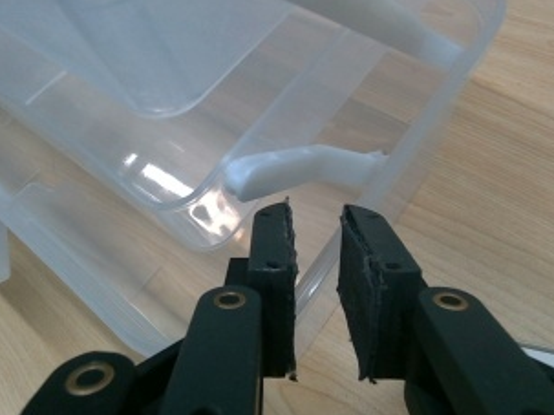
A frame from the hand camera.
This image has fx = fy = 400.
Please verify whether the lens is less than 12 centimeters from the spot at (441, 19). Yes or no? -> No
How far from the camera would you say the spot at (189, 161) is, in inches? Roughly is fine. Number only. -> 10
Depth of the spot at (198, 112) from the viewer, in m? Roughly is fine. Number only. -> 0.27
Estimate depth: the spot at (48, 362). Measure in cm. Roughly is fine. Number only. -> 21
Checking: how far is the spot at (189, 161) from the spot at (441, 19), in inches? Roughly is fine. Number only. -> 8
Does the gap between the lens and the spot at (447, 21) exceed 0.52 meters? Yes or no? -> No
